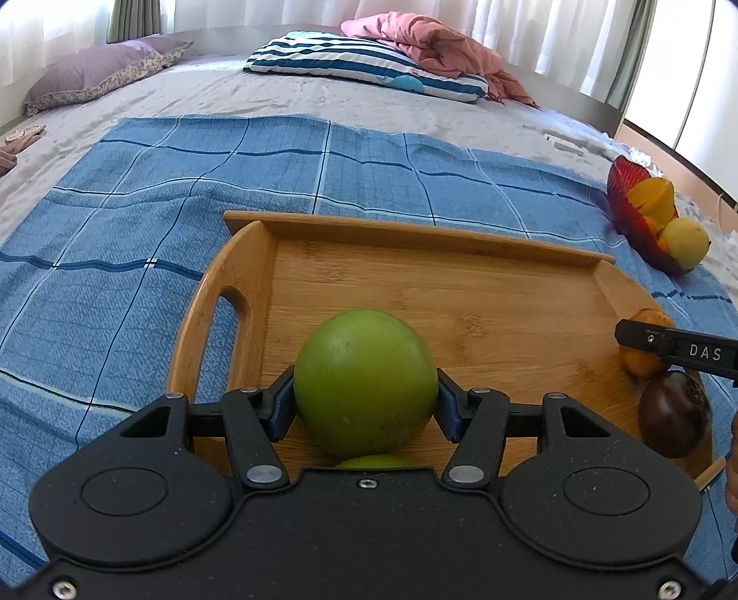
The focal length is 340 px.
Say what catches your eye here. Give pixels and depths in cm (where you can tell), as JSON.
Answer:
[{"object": "dark purple fruit", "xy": [674, 416]}, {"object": "green apple", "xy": [366, 381], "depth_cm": 10.8}, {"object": "bed", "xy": [231, 93], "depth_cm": 60.9}, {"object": "blue checked cloth", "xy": [139, 222], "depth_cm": 23.7}, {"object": "wooden tray", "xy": [461, 296], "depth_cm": 23.8}]

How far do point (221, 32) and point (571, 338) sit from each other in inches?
62.77

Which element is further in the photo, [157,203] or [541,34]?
[541,34]

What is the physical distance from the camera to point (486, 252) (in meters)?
0.276

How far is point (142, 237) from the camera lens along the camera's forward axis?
8.82 inches

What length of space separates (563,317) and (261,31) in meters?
1.501

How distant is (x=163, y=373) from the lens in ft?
0.516

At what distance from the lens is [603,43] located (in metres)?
1.052

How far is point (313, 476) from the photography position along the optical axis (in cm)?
6.0

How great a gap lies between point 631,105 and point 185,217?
185.2 cm

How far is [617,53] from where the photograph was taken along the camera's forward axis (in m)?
1.072

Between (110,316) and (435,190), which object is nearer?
(110,316)

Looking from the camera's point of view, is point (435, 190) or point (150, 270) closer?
point (150, 270)

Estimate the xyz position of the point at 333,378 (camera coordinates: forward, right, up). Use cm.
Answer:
(10.9, -1.1, -2.8)

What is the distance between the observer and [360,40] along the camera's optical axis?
2.819ft

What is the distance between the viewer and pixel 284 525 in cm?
4.6

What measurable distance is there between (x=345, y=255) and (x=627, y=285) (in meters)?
0.267

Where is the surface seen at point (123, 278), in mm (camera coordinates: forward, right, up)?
(197, -171, 9)
